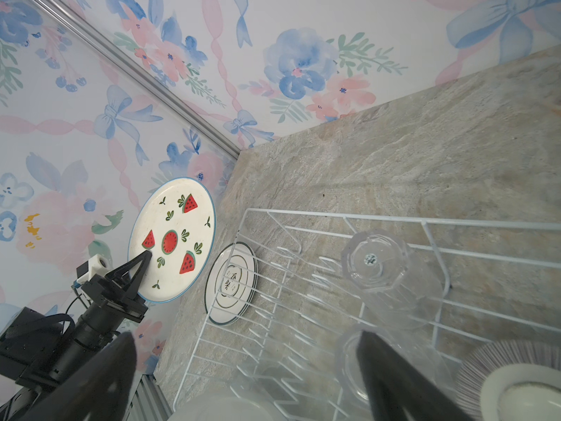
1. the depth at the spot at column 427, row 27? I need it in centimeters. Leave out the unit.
37.5
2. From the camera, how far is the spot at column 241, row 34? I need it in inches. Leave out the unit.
18.1
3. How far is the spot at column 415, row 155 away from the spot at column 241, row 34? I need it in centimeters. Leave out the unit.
38.1
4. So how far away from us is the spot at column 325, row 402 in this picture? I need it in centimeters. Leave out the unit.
33.3
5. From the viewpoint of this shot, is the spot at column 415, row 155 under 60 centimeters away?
Yes.
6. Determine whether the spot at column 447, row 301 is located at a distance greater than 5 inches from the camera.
Yes.
